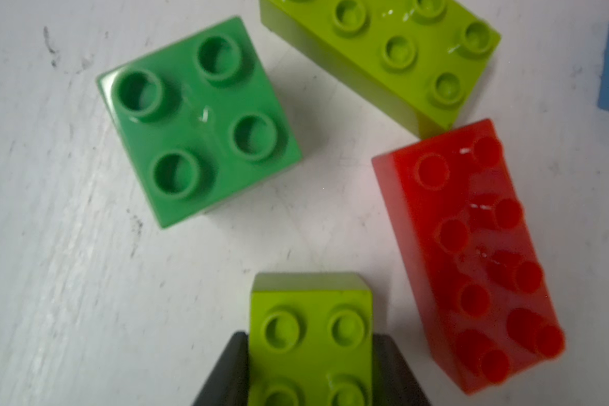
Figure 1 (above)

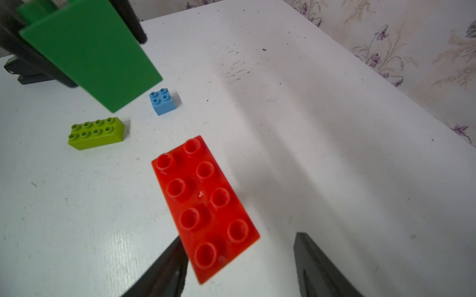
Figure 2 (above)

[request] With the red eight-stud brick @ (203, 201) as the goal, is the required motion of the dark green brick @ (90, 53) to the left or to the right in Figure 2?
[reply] right
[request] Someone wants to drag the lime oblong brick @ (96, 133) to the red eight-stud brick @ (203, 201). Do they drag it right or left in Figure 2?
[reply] right
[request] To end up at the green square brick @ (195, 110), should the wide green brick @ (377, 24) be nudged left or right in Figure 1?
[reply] left
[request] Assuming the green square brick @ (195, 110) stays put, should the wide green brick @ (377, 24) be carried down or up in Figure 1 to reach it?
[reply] down
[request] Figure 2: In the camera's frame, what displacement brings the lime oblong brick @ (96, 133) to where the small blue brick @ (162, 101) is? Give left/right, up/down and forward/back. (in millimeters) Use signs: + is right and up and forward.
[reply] [+80, +52, +34]
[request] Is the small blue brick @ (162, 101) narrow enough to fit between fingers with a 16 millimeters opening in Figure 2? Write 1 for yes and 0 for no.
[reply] 0
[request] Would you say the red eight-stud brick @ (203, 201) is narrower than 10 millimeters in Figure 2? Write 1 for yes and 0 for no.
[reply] 0
